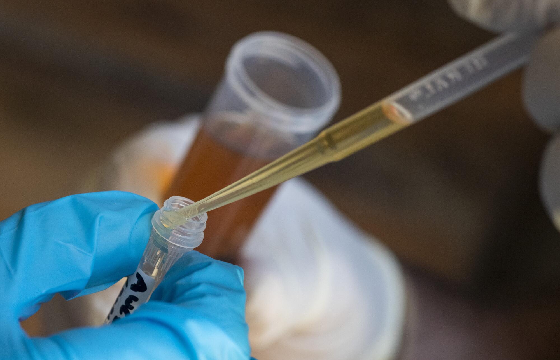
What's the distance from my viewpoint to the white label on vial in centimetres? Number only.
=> 15.7
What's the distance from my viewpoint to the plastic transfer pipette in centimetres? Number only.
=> 14.8
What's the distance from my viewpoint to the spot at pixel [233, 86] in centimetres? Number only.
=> 23.1
